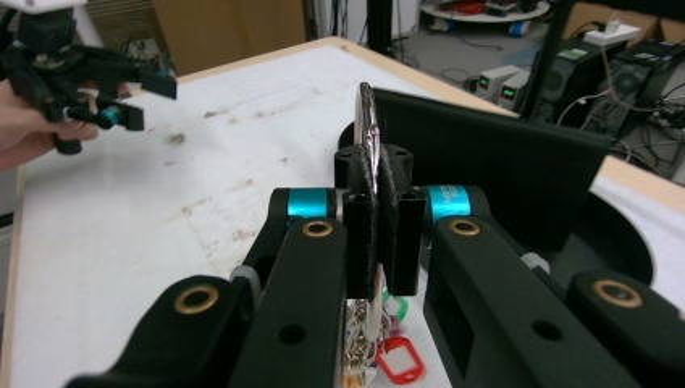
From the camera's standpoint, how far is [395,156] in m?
0.109

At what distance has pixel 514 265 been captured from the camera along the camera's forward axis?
65mm

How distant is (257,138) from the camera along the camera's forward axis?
441mm

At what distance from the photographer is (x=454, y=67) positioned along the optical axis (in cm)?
223.2

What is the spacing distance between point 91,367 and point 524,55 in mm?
2693

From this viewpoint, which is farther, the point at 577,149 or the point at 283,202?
the point at 577,149

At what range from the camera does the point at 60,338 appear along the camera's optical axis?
0.818 feet

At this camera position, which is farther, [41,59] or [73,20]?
[73,20]

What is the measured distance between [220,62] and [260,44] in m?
0.236

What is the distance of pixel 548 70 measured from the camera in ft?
0.903

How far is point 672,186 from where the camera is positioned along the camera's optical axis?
1.191ft

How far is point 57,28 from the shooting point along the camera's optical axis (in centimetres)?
31.8

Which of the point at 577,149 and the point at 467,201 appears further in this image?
the point at 577,149

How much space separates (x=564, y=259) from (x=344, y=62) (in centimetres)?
47.6

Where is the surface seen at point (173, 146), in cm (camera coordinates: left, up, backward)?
(21.1, 5.9, -43.8)

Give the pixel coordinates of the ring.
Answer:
(367, 130)

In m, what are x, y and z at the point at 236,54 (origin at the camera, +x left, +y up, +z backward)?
(0.560, 0.739, -1.857)

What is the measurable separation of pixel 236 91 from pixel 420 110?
0.361m
